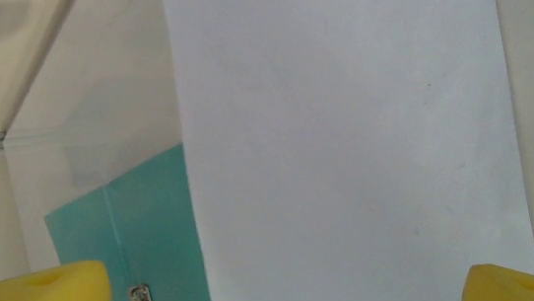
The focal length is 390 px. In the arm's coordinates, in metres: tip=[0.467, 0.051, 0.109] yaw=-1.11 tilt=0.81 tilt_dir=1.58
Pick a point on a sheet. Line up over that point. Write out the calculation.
Sheet: pixel (342, 122)
Where the gripper would land: (439, 200)
Error right in the image ≈ -0.049 m
Error up in the image ≈ 0.029 m
Image right, in the arm's axes = (cos(yaw), sin(yaw)) = (cos(-1.11), sin(-1.11)) = (0.445, -0.896)
Image up, in the arm's axes = (-sin(yaw), cos(yaw)) = (0.896, 0.445)
Move = error right * image right + error up * image up = -0.049 * (0.445, -0.896) + 0.029 * (0.896, 0.445) = (0.004, 0.057) m
Target = tip + move = (0.467, 0.051) + (0.004, 0.057) = (0.471, 0.108) m
Distance to move = sqrt(0.004^2 + 0.057^2) = 0.057 m
Lined up already (within 0.02 m)? 0.057 >= 0.02, so no
